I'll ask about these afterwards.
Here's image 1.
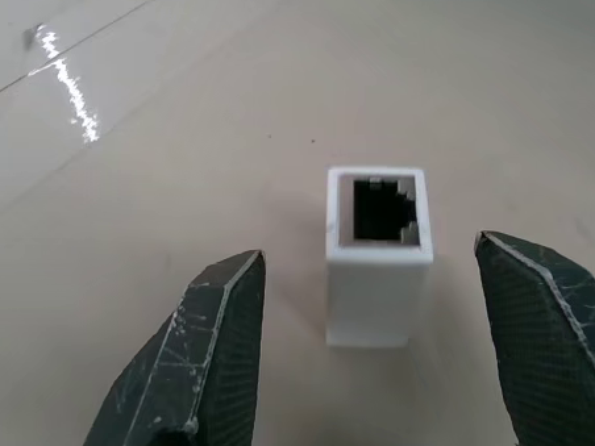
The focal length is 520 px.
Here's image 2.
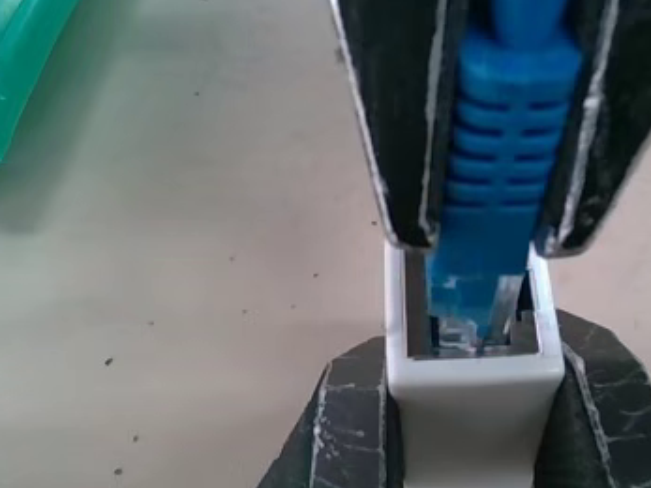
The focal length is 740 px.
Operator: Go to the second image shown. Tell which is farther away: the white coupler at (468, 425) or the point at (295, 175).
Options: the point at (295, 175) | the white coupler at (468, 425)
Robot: the point at (295, 175)
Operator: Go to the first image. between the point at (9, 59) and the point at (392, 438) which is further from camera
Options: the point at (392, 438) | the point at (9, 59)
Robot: the point at (9, 59)
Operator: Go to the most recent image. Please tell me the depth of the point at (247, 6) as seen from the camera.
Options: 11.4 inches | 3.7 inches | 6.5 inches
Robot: 6.5 inches
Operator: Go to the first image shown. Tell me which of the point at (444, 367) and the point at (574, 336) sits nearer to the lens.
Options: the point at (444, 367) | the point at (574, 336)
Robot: the point at (574, 336)
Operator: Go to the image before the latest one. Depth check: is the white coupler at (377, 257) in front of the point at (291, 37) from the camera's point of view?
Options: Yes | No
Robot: Yes
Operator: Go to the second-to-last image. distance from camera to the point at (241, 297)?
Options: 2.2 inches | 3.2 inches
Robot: 3.2 inches
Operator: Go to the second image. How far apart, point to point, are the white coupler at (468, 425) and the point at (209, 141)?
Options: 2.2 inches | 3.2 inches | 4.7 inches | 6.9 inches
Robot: 3.2 inches
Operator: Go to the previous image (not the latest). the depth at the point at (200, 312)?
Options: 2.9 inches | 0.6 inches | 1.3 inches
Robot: 2.9 inches
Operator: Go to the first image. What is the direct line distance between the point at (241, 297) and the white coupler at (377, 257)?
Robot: 0.9 inches.
